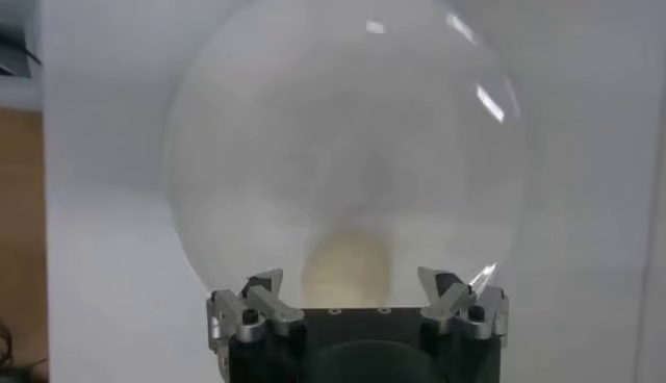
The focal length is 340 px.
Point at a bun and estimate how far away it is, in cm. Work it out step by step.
Location: (346, 270)
Edge pixels: (304, 269), (390, 269)
Apparent span = 390 − 304 = 86 px
Actual span ≈ 8.0 cm
Depth = focal length × actual span ÷ apparent span = 340 × 8.0 ÷ 86 = 31.6 cm
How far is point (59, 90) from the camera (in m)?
0.264
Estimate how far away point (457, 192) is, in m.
0.324
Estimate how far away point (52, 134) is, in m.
0.266
